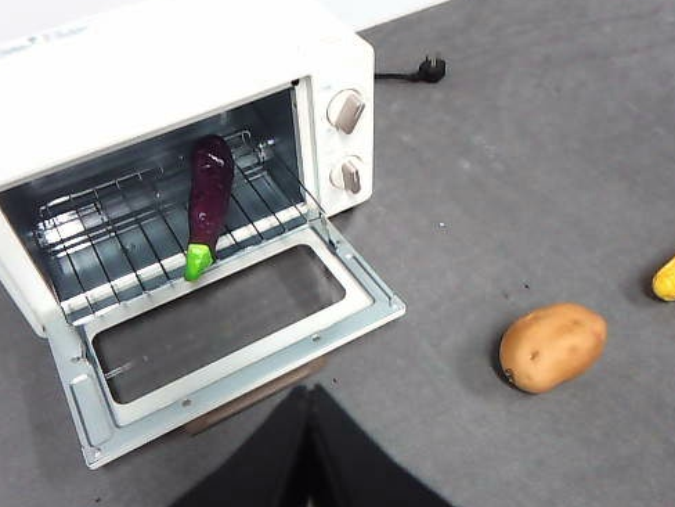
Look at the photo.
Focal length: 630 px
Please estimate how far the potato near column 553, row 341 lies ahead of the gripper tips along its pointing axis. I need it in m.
roughly 0.353 m
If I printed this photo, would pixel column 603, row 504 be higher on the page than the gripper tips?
no
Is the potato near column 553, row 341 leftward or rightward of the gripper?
right
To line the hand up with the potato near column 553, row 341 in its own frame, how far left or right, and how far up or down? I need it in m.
0.197 m to the right; 0.154 m down
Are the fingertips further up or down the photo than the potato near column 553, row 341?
down
